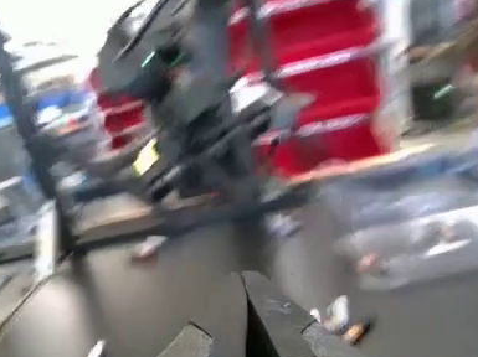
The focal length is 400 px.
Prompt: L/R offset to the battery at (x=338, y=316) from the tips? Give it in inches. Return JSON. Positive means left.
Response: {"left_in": -5.0}

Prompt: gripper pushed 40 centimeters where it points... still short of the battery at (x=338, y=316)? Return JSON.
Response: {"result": false}

